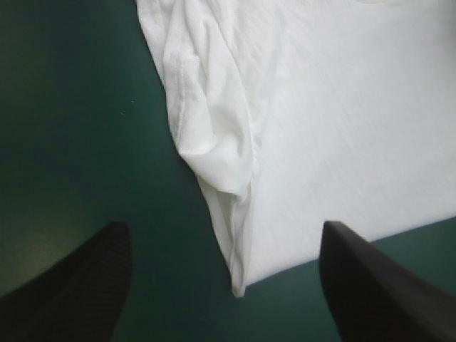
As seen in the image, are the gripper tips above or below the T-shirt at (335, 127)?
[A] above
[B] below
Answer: [B]
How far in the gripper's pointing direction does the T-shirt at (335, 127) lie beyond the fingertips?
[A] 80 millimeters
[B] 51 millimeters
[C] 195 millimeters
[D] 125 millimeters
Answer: [C]
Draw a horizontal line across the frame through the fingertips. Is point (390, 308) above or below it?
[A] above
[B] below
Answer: [B]
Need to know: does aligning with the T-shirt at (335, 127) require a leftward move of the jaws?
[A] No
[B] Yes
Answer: [A]
